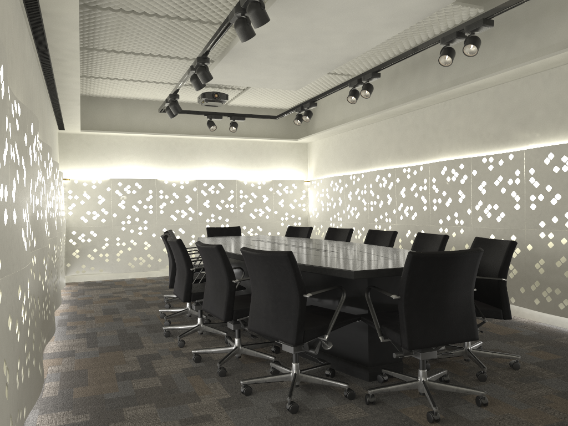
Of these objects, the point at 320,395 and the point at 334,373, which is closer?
the point at 320,395

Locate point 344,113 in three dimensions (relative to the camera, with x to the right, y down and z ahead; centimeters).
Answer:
(85, -139, 689)

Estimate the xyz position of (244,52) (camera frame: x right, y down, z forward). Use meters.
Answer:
(-0.30, -1.23, 3.75)

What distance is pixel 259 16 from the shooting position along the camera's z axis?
8.10 ft

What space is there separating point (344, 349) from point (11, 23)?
7.67 feet

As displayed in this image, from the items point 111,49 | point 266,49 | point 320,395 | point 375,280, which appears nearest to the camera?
point 320,395

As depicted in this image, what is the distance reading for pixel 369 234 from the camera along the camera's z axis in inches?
176

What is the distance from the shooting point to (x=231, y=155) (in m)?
7.55

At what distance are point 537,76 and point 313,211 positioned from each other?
4169 millimetres

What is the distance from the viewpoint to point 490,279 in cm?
288

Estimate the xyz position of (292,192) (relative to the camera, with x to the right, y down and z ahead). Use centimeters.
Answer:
(13, -34, 793)

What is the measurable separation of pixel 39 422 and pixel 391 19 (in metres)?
2.97

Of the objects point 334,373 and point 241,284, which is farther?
point 241,284

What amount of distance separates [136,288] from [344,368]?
393 cm

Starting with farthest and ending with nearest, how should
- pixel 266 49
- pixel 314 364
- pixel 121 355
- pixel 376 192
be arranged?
pixel 376 192 → pixel 266 49 → pixel 121 355 → pixel 314 364

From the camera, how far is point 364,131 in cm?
642

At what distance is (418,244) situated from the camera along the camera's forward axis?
3784mm

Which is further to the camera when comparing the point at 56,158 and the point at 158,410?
the point at 56,158

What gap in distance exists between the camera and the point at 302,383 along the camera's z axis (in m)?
2.68

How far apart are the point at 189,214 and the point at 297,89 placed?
2973mm

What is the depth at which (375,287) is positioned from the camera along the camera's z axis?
2.39 meters

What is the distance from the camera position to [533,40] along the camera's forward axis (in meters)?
4.01

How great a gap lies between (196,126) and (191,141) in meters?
0.25
